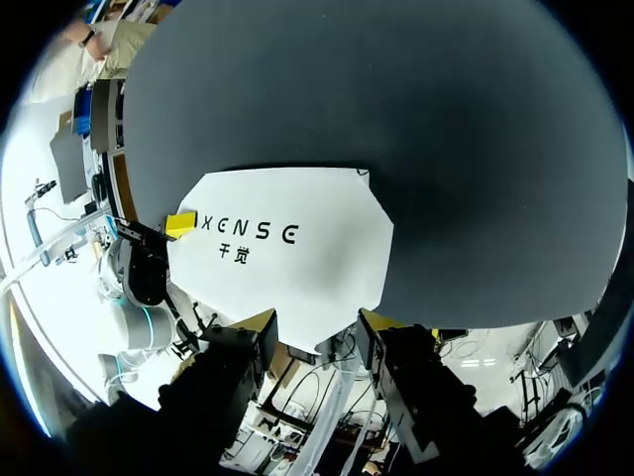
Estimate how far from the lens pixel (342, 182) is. 16.7 centimetres
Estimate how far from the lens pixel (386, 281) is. 23.4 centimetres
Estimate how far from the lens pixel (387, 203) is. 20.0 centimetres
